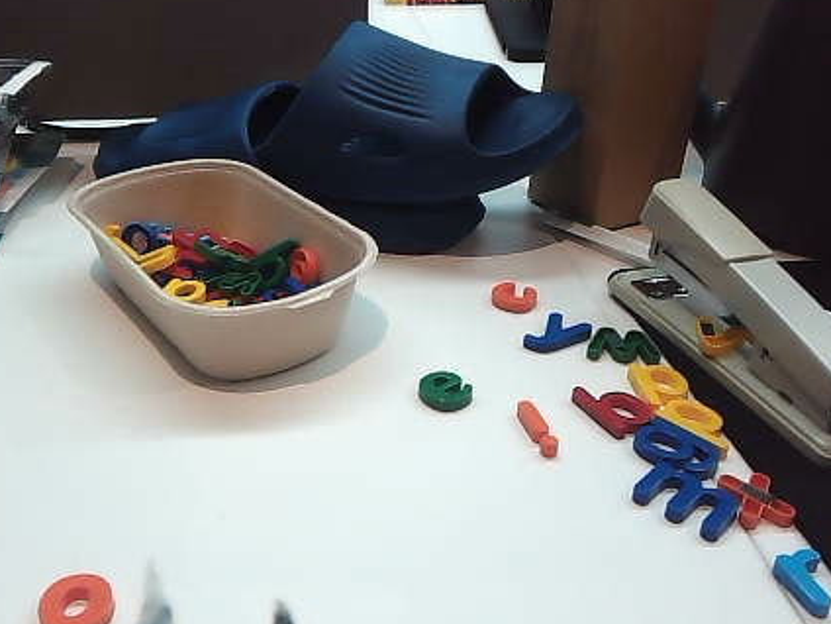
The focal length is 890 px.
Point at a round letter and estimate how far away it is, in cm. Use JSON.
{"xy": [79, 609], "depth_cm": 30.1}
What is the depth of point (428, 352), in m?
0.437
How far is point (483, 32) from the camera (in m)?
1.035
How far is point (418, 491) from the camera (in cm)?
34.8
